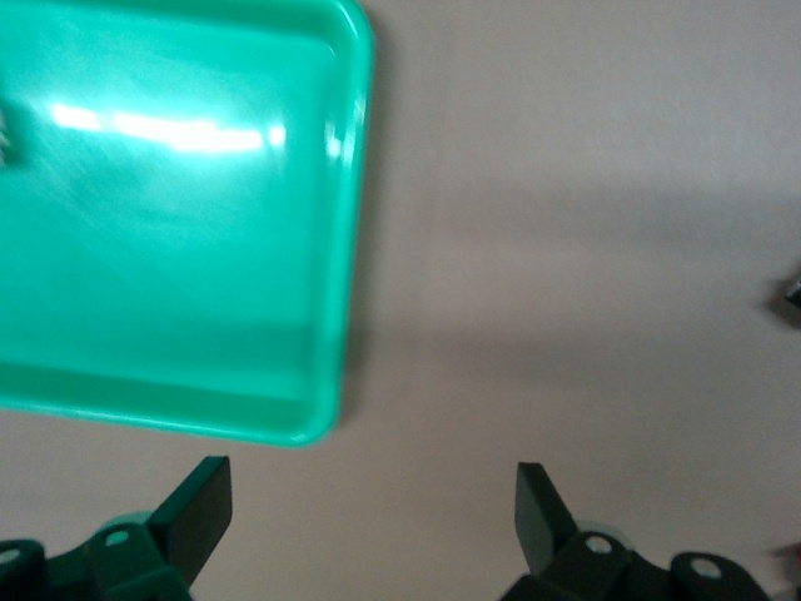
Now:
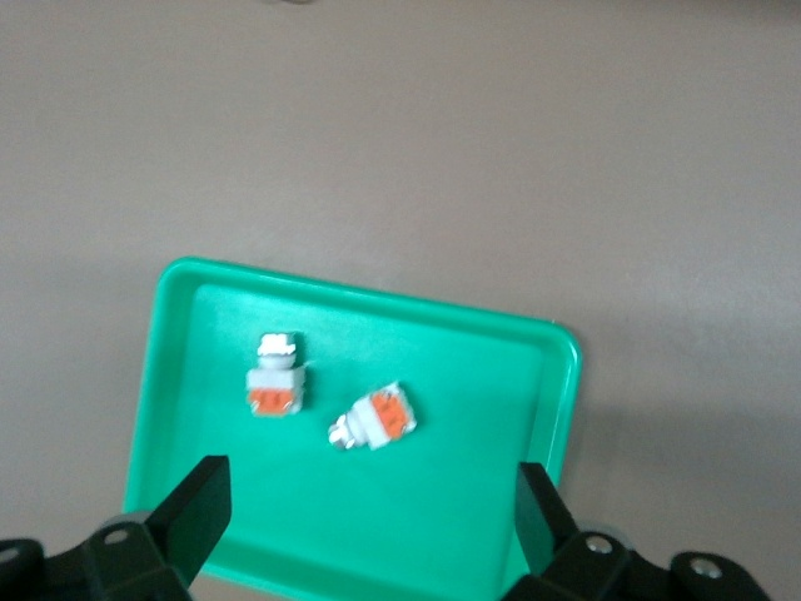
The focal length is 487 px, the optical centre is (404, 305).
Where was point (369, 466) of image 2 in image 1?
[121, 241]
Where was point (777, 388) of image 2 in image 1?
[643, 80]
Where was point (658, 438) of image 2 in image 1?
[493, 165]
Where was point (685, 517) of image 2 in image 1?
[526, 266]
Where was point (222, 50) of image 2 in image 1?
out of view
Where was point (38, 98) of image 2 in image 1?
out of view
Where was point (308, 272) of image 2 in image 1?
out of view
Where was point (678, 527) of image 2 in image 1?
[519, 279]
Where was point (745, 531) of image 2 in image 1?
[594, 274]
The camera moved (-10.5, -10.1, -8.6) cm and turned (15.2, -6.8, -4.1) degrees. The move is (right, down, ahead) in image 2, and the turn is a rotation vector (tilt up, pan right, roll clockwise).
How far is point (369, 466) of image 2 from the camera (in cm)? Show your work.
In image 1: (121, 241)
Lens distortion: small
Corrected for the turn = (121, 241) rotated by (-15.2, 6.8, 4.1) degrees = (195, 354)
Shift in x = 195 - 369 = -174 px
Pixels from centre = 195 - 404 = -209 px
Depth = (focal length * move right - pixels from centre * move ahead) / shift = (487 * (-10.5) - (-209) * (-8.6)) / (-174) = (-5113.5 - 1797.4) / (-174) = -6910.9 / (-174) = 39.7 cm
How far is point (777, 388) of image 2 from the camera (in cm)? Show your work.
In image 1: (643, 80)
Lens distortion: small
Corrected for the turn = (643, 80) rotated by (-15.2, 6.8, 4.1) degrees = (708, 232)
Shift in y = 232 - 388 = -156 px
Pixels from centre = 232 - 305 = -73 px
Depth = (focal length * move down - pixels from centre * move ahead) / shift = (487 * (-10.1) - (-73) * (-8.6)) / (-156) = (-4918.7 - 627.8) / (-156) = -5546.5 / (-156) = 35.6 cm
